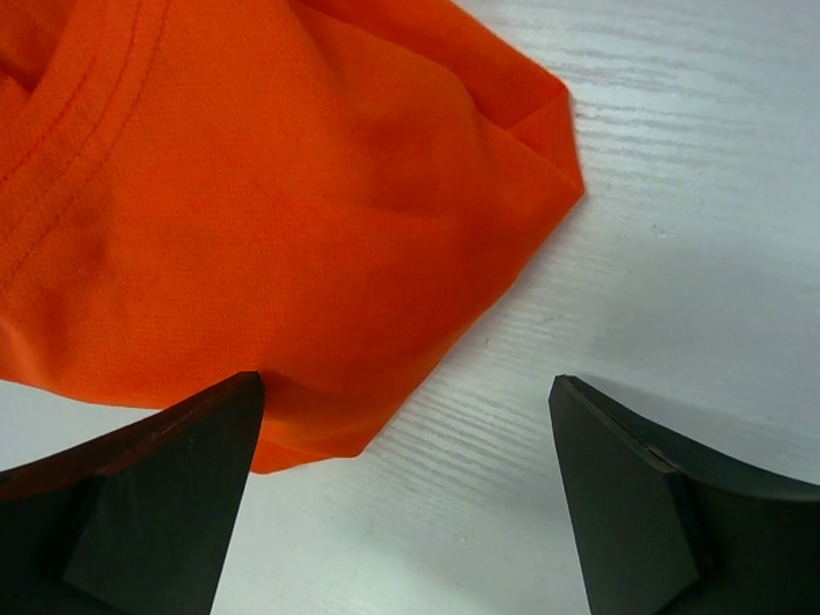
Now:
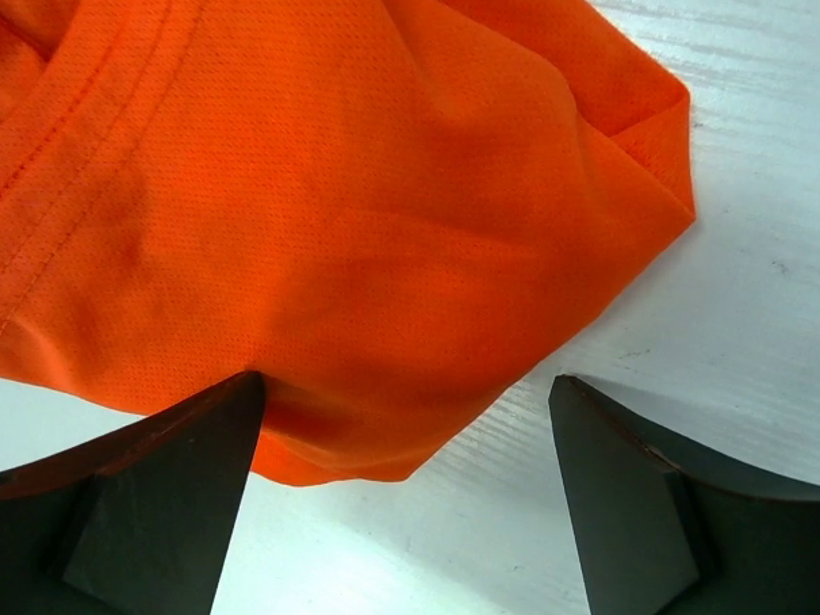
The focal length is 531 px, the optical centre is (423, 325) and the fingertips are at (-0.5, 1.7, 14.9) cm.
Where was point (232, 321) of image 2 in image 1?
[188, 313]
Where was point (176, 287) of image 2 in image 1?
[138, 284]
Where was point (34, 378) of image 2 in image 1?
[6, 373]
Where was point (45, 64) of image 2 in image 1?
[29, 93]
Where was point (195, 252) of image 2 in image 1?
[155, 250]
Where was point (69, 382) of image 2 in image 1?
[38, 376]
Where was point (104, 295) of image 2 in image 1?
[73, 293]
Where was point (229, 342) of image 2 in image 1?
[185, 333]
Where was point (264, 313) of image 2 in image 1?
[217, 304]
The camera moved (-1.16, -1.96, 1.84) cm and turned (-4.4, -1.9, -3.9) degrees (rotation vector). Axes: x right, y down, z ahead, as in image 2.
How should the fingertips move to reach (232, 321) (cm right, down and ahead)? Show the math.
Match in image 1: (188, 313)
Lens distortion: small
Corrected for the turn = (188, 313) rotated by (4.4, 1.9, 3.9) degrees = (210, 257)
Parallax in y = 257 − 321 = -64 px
Pixels from centre = 257 − 325 = -68 px
Depth = (focal length × move down − pixels from centre × move ahead) ÷ parallax = (531 × (-1.96) − (-68) × 1.84) ÷ (-64) = (-1040.76 − (-125.12)) ÷ (-64) = -915.64 ÷ (-64) = 14.3 cm
Right of the camera = (x − centre x) × depth ÷ focal length = (232 − 423) × 14.3 ÷ 531 = -5.1 cm
Down from the camera = (y − centre y) × depth ÷ focal length = (321 − 325) × 14.3 ÷ 531 = -0.1 cm
From the fingertips = (right, down, depth) − fingertips = (-5.1, -0.1, 14.3) − (-0.5, 1.7, 14.9) = (-4.6, -1.8, -0.6) cm
Would the fingertips close on that exact spot? maybe
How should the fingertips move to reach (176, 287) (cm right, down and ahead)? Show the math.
Match in image 1: (138, 284)
Lens distortion: small
Corrected for the turn = (138, 284) rotated by (4.4, 1.9, 3.9) degrees = (162, 225)
Parallax in y = 225 − 287 = -62 px
Pixels from centre = 225 − 325 = -100 px
Depth = (focal length × move down − pixels from centre × move ahead) ÷ parallax = (531 × (-1.96) − (-100) × 1.84) ÷ (-62) = (-1040.76 − (-184)) ÷ (-62) = -856.76 ÷ (-62) = 13.8 cm
Right of the camera = (x − centre x) × depth ÷ focal length = (176 − 423) × 13.8 ÷ 531 = -6.4 cm
Down from the camera = (y − centre y) × depth ÷ focal length = (287 − 325) × 13.8 ÷ 531 = -1.0 cm
From the fingertips = (right, down, depth) − fingertips = (-6.4, -1.0, 13.8) − (-0.5, 1.7, 14.9) = (-5.9, -2.7, -1.1) cm
Would the fingertips close on that exact spot? no
